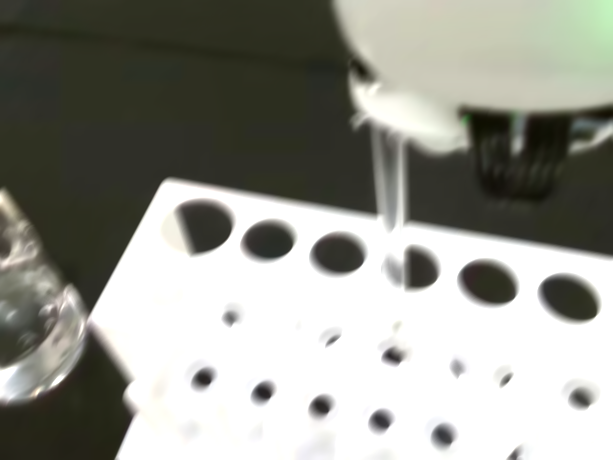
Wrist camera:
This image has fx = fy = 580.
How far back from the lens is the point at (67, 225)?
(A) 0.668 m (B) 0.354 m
B
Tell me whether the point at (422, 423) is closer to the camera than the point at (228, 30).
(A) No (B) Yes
B
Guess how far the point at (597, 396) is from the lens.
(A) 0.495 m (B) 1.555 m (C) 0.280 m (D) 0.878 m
C
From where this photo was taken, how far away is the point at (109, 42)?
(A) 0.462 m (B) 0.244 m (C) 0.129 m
A
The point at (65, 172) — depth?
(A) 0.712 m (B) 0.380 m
B
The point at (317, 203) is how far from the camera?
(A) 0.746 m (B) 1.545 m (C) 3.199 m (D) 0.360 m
D
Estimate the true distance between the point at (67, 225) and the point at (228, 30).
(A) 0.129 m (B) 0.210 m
B
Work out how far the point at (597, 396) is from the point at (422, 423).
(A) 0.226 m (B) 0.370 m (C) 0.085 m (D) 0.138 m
C
